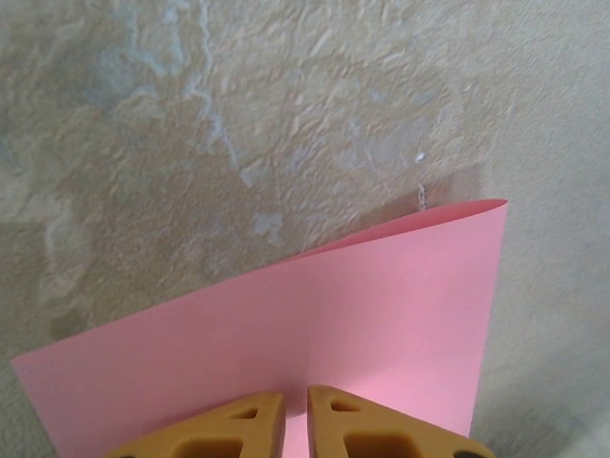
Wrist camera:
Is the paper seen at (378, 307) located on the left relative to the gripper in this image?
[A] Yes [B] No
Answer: [B] No
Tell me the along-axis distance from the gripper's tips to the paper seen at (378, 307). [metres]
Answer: 0.011 m
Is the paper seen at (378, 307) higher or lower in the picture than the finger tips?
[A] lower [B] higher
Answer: [B] higher
